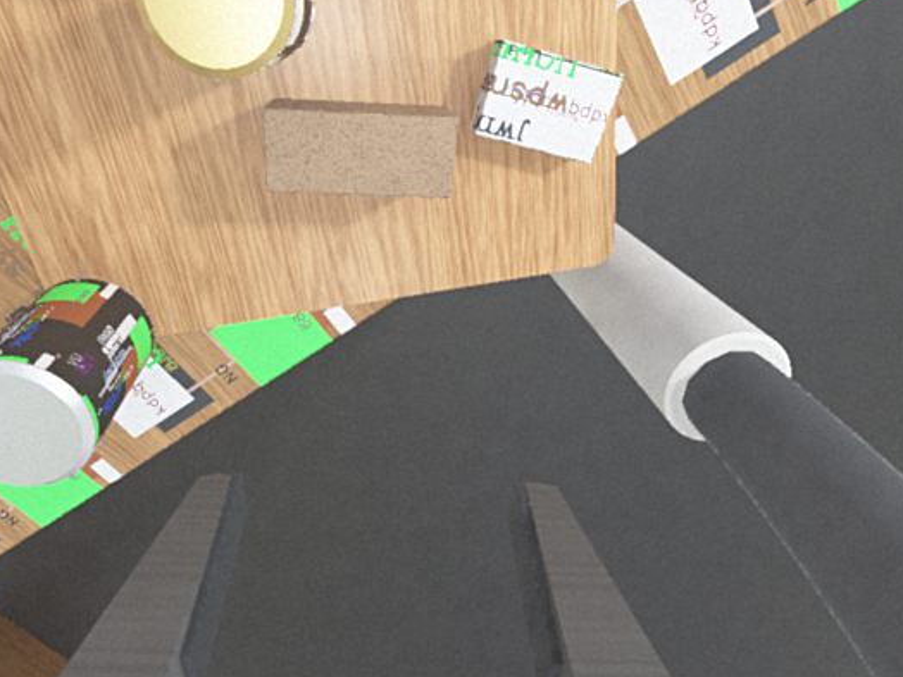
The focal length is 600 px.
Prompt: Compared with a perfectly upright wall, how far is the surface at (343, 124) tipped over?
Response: 90 deg

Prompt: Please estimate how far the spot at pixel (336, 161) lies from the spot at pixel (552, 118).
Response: 123 millimetres

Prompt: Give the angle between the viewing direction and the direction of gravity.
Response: 29 deg

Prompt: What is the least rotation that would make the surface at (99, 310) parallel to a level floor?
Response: 90 deg

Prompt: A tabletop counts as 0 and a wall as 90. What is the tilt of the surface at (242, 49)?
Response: 0 deg

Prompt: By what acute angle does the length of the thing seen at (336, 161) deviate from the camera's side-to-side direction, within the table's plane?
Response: 5 deg

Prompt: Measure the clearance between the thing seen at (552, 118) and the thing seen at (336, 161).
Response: 15 millimetres

